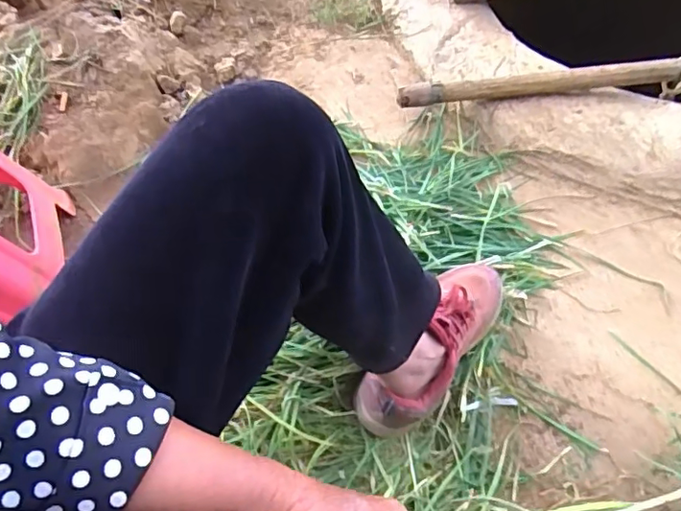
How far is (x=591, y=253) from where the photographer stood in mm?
846

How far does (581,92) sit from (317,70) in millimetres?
457

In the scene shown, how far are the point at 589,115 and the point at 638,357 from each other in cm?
39.3

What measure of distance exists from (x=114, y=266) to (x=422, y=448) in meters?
0.491

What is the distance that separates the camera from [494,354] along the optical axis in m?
0.770

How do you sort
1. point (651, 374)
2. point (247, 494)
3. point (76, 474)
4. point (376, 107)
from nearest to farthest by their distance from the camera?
point (76, 474)
point (247, 494)
point (651, 374)
point (376, 107)

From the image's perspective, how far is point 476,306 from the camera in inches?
27.87

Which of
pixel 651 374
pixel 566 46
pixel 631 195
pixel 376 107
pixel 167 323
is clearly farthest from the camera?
pixel 566 46

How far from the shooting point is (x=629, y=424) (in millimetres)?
735

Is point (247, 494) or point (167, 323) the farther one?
point (167, 323)

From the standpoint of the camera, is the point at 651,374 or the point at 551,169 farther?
the point at 551,169

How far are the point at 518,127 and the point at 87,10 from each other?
796 mm

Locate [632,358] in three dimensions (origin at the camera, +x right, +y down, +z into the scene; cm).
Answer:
(39.9, 14.1, 77.6)

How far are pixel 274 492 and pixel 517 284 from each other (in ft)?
1.810

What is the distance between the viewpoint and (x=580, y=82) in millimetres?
927

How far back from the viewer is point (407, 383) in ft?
2.138

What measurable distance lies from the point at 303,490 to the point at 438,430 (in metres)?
0.403

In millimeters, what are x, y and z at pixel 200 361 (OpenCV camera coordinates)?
(-104, 80, 412)

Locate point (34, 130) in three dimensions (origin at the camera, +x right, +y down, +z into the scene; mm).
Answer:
(-511, -207, 912)

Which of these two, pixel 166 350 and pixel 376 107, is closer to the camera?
pixel 166 350

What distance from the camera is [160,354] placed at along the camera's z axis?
0.405 m

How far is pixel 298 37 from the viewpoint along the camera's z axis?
42.55 inches

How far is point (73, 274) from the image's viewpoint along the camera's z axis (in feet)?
1.271
